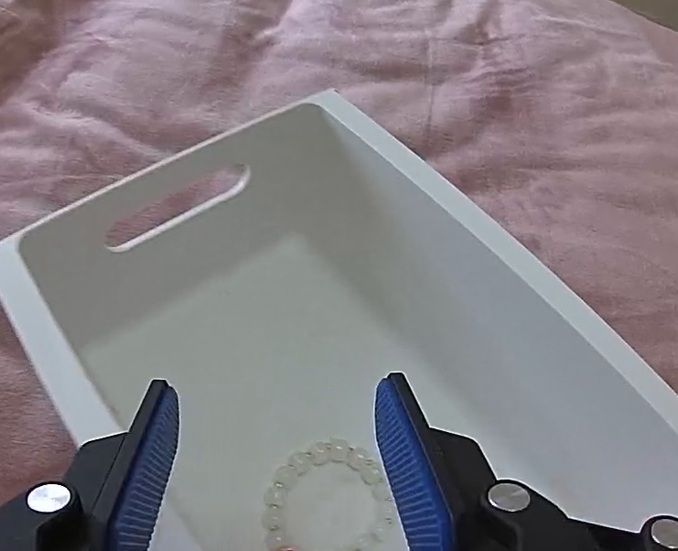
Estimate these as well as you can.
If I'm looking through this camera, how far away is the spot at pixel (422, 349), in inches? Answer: 11.7 in
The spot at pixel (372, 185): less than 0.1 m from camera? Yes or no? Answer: No
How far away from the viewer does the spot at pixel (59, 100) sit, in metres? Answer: 0.367 m
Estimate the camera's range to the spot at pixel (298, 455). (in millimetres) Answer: 265 mm
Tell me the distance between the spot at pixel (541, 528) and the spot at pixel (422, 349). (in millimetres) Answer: 224 mm
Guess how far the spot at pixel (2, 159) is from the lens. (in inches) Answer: 12.7 in
